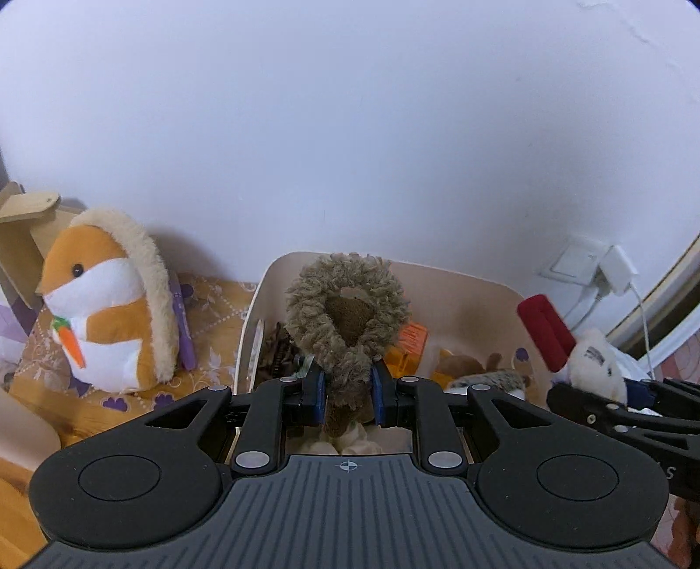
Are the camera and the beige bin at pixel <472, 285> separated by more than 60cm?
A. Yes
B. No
B
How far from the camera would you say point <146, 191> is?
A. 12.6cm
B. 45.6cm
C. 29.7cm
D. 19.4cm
C
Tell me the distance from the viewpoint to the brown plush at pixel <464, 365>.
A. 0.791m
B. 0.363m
B
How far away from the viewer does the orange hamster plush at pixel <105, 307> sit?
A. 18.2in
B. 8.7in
B
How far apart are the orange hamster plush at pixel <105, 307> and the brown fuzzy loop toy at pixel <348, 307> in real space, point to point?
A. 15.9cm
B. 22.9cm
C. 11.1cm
B
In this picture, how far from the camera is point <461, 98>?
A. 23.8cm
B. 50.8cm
A
